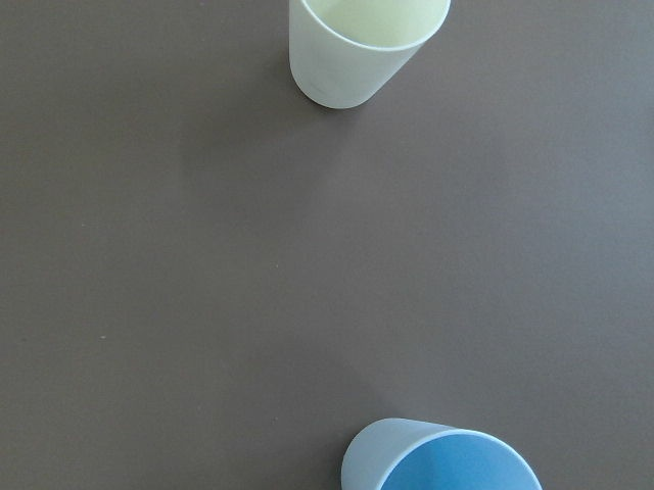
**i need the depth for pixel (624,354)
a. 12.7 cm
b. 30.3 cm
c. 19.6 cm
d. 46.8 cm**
b

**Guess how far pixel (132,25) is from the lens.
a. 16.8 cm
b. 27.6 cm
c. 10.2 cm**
b

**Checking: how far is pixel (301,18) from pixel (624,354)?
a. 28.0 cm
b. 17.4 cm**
a

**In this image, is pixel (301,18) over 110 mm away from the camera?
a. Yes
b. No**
a

